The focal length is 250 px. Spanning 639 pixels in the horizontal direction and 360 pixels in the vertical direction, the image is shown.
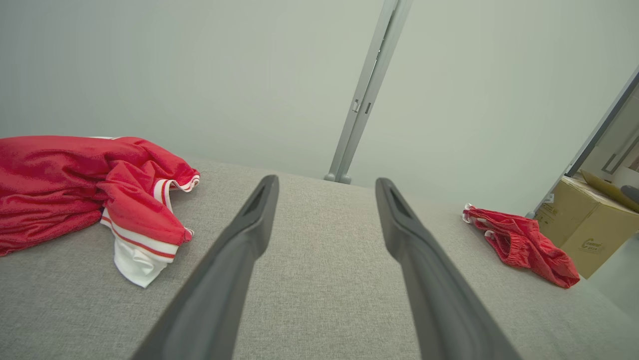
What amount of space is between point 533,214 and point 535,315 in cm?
100.3

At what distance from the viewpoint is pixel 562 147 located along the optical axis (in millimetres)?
903

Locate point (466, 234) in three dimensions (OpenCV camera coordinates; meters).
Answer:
(0.271, 0.112, 0.443)

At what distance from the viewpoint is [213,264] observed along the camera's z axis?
0.224ft

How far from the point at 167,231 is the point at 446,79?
786 millimetres

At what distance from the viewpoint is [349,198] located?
43.6 centimetres

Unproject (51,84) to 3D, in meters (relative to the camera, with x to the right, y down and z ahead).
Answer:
(-0.529, -0.176, 0.447)

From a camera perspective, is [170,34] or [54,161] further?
[170,34]

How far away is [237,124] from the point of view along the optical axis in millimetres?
615

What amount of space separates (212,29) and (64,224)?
1.445 feet

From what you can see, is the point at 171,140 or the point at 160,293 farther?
the point at 171,140

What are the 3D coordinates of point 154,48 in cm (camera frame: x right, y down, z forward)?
(-33.1, -25.0, 47.3)

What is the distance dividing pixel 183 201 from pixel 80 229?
0.336 ft

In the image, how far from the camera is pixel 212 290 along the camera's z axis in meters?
0.063

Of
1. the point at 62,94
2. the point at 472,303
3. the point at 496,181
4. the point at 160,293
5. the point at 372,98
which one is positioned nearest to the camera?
the point at 472,303

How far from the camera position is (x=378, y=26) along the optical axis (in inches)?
24.04

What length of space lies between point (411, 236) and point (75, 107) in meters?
0.690

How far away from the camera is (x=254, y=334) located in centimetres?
20.1

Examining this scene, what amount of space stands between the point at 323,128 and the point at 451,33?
1.419 ft

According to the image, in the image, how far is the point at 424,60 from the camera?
673mm

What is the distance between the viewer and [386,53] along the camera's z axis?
647 millimetres

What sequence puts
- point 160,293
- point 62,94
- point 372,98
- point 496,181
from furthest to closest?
point 496,181 > point 372,98 > point 62,94 > point 160,293

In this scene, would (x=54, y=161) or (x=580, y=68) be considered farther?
(x=580, y=68)
